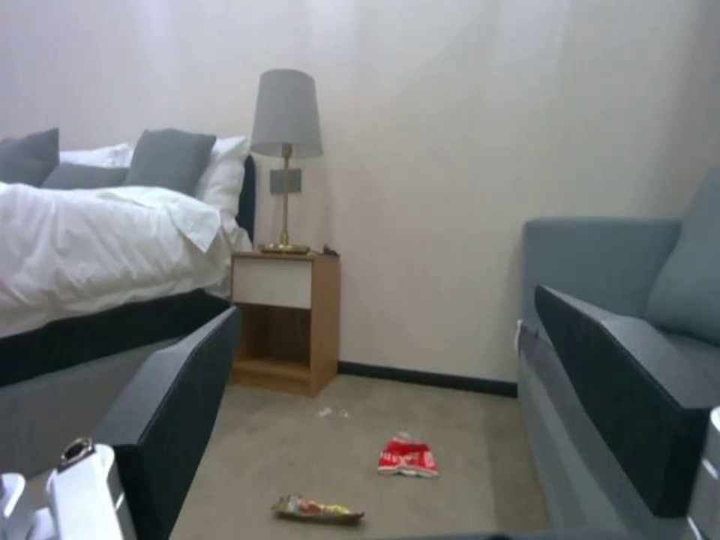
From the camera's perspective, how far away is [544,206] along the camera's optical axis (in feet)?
5.083

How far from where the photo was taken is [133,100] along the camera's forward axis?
2134 mm

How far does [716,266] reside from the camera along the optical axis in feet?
3.117

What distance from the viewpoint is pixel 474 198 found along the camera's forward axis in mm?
1630

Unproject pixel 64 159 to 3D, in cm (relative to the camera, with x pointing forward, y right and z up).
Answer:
(196.3, -158.3, 42.7)

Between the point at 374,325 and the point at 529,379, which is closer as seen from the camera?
the point at 529,379

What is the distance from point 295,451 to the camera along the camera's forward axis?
110.2 cm

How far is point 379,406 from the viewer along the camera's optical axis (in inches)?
56.89

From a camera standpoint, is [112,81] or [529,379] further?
[112,81]

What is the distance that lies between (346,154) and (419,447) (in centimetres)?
110.9

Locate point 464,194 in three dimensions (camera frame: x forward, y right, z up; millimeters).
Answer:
(1642, 469, 236)

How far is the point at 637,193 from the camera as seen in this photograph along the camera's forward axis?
145.2cm

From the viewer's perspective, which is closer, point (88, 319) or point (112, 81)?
point (88, 319)

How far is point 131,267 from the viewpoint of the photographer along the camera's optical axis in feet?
3.724

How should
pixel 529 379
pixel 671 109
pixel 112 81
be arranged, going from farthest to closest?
pixel 112 81, pixel 671 109, pixel 529 379

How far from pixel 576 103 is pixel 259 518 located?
159.7 centimetres

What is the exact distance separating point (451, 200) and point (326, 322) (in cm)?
69.2

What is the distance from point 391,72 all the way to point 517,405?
4.039ft

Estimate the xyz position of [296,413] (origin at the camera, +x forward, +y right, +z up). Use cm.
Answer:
(135.6, -23.0, -40.9)

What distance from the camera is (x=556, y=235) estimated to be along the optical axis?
1.401m

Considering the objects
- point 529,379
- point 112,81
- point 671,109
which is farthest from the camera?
point 112,81

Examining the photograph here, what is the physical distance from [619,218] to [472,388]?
770 millimetres

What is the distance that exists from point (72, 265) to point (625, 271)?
1743 mm
